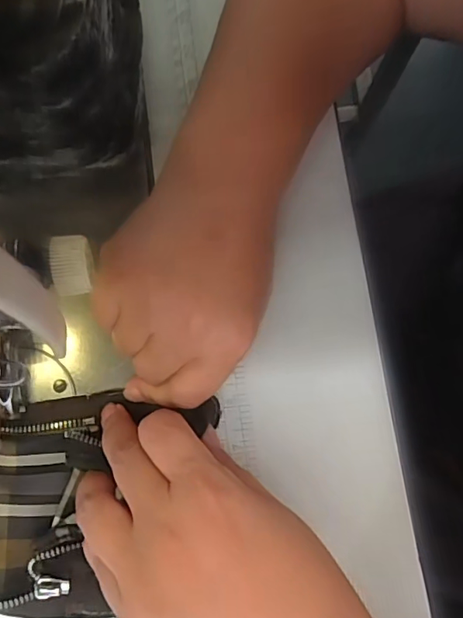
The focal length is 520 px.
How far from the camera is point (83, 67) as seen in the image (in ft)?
0.76

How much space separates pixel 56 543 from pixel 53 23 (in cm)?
24.2

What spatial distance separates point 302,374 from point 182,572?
138mm

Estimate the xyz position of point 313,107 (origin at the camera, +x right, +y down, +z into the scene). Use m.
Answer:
(0.043, -0.109, 0.295)

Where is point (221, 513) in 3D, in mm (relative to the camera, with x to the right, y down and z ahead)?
(-5, 81, 199)

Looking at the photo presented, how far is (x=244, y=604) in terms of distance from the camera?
18.1 centimetres

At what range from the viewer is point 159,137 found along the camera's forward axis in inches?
12.64

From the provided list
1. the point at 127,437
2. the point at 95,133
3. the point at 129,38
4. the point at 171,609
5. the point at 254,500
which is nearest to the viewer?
the point at 171,609

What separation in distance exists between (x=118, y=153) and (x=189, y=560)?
0.21 meters

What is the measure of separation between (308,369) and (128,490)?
0.13 metres

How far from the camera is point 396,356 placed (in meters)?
0.43

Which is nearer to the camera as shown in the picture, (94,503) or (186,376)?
(94,503)

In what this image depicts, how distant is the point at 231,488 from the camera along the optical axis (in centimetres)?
20.7

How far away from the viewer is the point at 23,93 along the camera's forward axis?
0.761 feet

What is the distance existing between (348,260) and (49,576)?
0.793 feet

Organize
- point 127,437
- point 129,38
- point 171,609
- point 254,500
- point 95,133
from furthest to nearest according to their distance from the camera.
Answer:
1. point 129,38
2. point 95,133
3. point 127,437
4. point 254,500
5. point 171,609

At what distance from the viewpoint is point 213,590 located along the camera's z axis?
7.26 inches

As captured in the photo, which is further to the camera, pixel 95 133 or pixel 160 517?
pixel 95 133

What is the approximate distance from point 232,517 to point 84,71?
7.99 inches

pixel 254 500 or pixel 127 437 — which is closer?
pixel 254 500

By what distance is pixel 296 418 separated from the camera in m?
0.29

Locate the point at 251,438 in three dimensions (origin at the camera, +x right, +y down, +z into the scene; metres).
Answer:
(0.010, 0.073, 0.284)

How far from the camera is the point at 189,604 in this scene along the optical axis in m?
0.18
